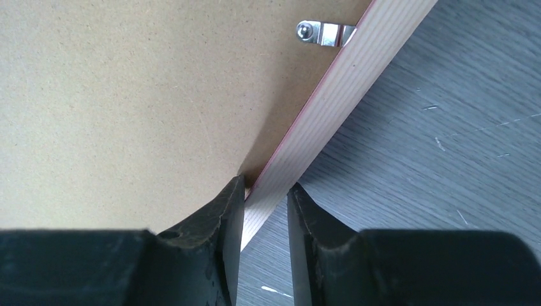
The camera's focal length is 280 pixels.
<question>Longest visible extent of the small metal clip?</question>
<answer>0.021 metres</answer>
